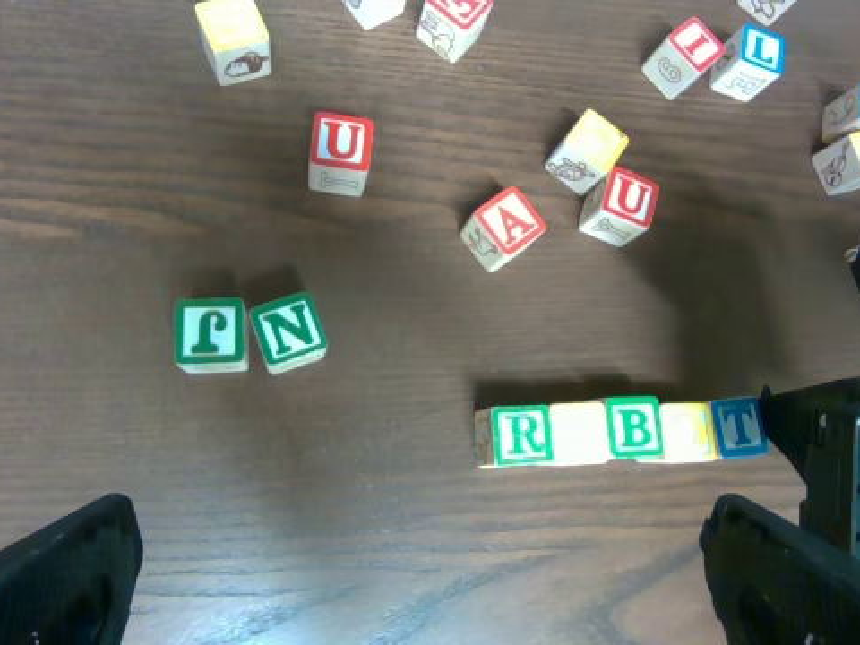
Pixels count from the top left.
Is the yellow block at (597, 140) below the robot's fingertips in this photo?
nope
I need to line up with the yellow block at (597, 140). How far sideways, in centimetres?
10.0 cm right
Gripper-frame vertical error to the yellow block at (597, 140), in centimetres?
2.1 cm up
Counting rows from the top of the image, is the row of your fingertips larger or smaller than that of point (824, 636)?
smaller
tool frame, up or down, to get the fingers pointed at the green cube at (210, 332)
down
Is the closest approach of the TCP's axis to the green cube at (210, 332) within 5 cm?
nope
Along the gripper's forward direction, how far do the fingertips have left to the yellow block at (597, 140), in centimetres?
around 26.3 cm
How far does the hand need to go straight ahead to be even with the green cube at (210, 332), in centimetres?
around 16.2 cm
